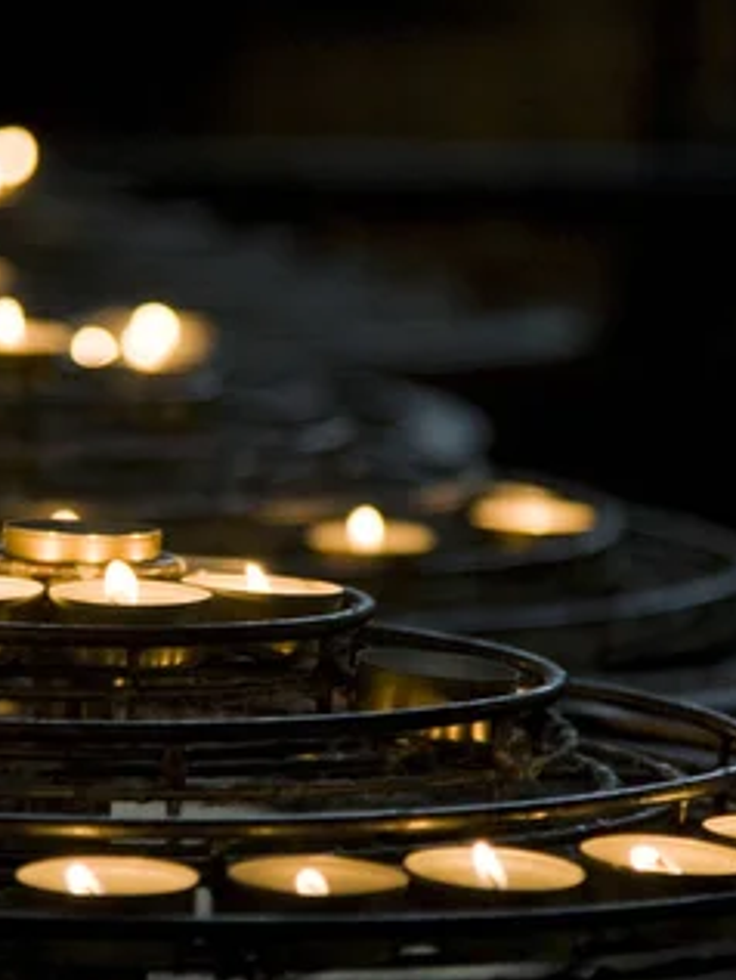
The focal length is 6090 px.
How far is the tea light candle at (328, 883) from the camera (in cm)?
436.1
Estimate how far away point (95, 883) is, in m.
4.291
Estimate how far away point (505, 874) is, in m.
4.428
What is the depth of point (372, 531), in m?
7.791
